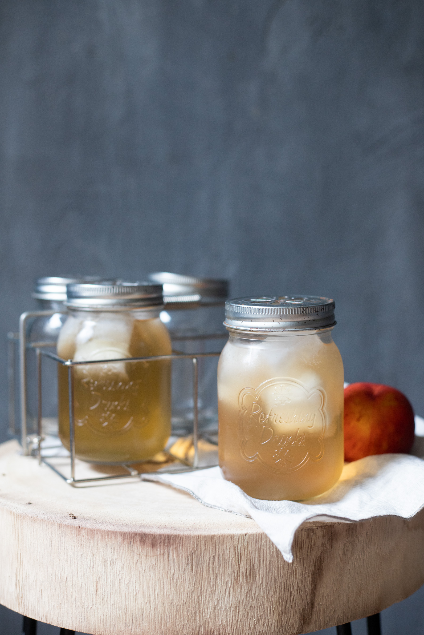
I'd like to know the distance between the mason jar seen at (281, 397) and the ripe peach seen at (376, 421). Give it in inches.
Close to 5.0 inches.
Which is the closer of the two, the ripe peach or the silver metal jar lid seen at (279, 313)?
Going with the silver metal jar lid.
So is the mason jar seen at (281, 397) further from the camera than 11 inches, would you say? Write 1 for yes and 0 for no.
1
